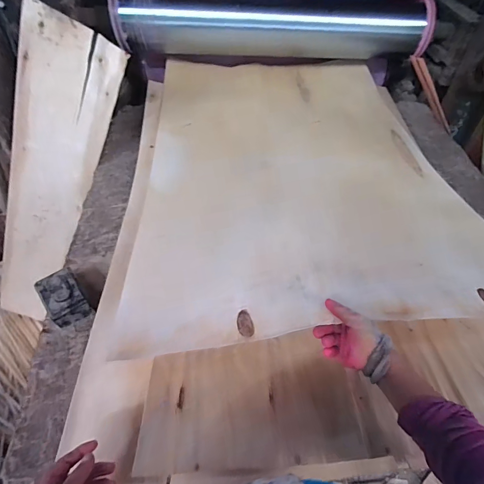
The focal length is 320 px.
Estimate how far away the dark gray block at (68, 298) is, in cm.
67.0
